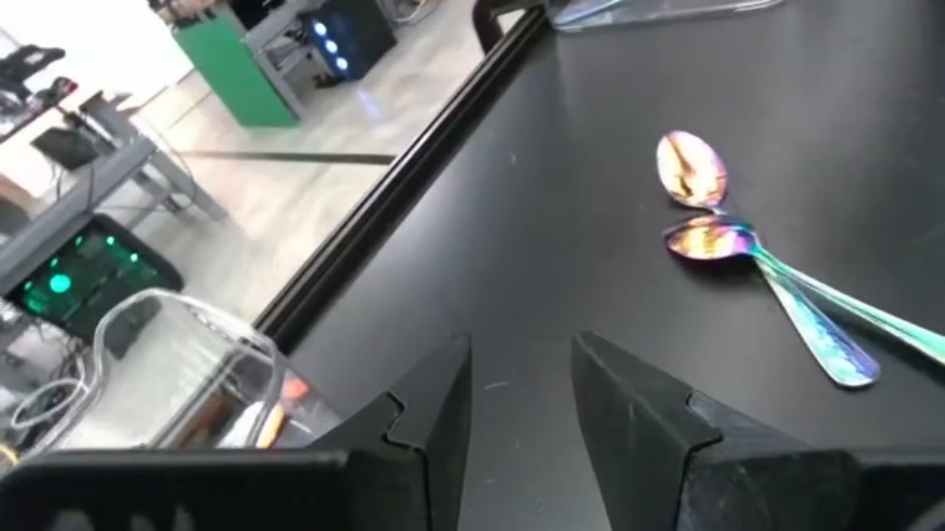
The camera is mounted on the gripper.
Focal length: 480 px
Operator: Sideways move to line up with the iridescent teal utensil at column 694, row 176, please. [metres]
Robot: right 0.114 m
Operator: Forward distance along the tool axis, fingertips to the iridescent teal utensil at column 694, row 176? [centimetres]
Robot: 18.0 cm
